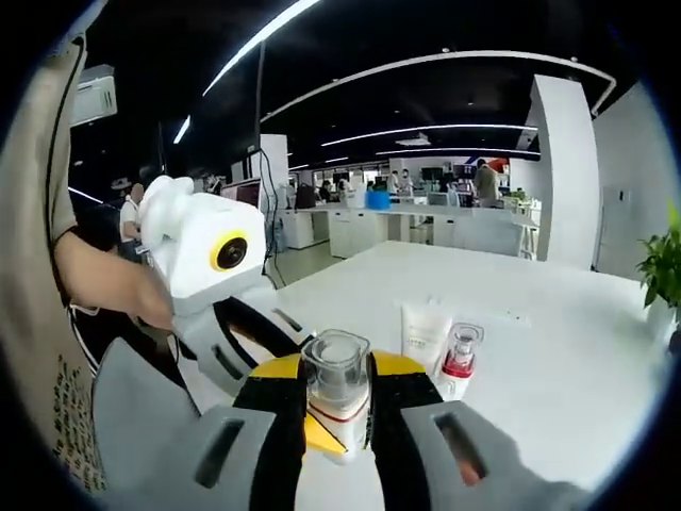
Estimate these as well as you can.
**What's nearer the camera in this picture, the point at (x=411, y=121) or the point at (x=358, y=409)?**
The point at (x=358, y=409)

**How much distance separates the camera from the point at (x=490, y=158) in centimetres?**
429.4 centimetres

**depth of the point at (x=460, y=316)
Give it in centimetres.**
48.4 centimetres

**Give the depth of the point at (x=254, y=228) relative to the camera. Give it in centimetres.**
12.8 centimetres

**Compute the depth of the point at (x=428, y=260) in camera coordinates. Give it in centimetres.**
90.1 centimetres

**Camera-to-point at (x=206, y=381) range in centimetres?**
32.5 centimetres

